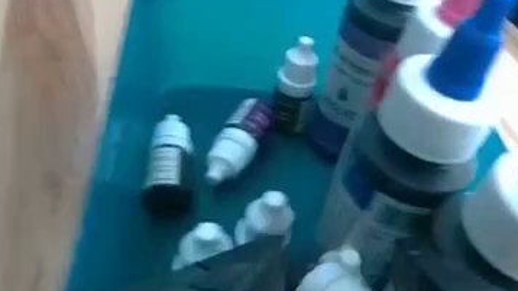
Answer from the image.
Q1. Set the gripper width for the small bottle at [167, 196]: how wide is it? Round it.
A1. 2 cm.

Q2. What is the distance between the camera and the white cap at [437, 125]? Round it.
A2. 11 cm.

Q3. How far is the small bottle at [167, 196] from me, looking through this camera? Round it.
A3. 18 cm.

